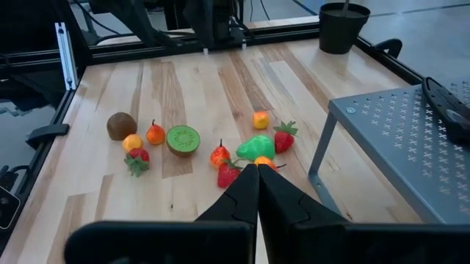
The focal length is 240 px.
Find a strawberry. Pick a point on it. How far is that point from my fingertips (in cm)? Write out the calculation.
Where the fingertips would meet: at (258, 173), depth ≈ 10.9 cm
Strawberry: at (286, 131), depth ≈ 38.3 cm
Ahead = object depth − fingertip depth = 38.3 − 10.9 = 27.4 cm
Right of the fingertips ≈ 7.2 cm
Down from the fingertips ≈ -2.1 cm
Distance = √(ahead² + right² + down²) = √(27.4² + 7.2² + (-2.1)²) = 28.4 cm
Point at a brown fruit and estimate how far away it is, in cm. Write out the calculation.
Position in the image: (121, 125)
Edges: (108, 132), (133, 119)
Apparent span = √((133 − 108)² + (132 − 119)²) = 28 px
Actual span ≈ 4.6 cm
Distance from the camera = focal length × actual span / apparent span = 240 × 4.6 / 28 = 39.4 cm
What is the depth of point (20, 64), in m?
0.585
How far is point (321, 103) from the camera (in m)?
0.478
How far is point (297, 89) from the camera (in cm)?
51.6
